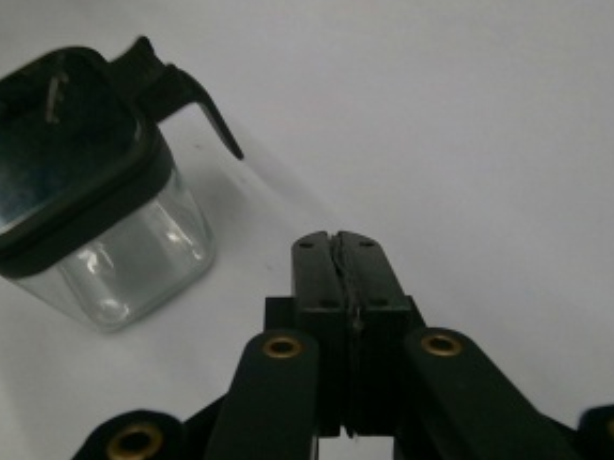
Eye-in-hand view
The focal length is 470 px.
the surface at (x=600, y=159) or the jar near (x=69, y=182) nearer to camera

jar near (x=69, y=182)

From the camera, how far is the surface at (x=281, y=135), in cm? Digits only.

25.7

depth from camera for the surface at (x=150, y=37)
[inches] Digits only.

12.2

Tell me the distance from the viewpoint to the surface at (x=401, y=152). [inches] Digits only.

9.6

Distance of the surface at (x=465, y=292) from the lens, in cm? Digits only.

20.5

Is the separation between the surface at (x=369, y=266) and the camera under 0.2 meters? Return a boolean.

True

